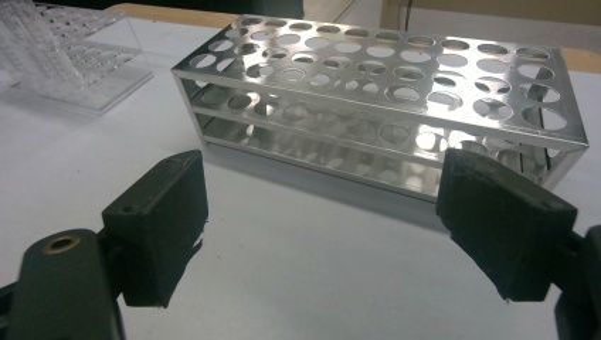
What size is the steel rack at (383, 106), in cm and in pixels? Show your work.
Real size ~ 24.1 cm
Edges: (181, 89), (584, 134)
Size in pixels = sqrt((584 - 181)**2 + (134 - 89)**2) = 406 px
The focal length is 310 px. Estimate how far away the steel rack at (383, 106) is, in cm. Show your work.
Distance = focal length * real size / size in pixels = 310 * 24.1 / 406 = 18.4 cm
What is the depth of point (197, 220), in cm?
9.0
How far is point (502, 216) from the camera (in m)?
0.073
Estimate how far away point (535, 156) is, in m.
0.171
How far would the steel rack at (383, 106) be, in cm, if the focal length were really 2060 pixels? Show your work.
Distance = focal length * real size / size in pixels = 2060 * 24.1 / 406 = 122.3 cm
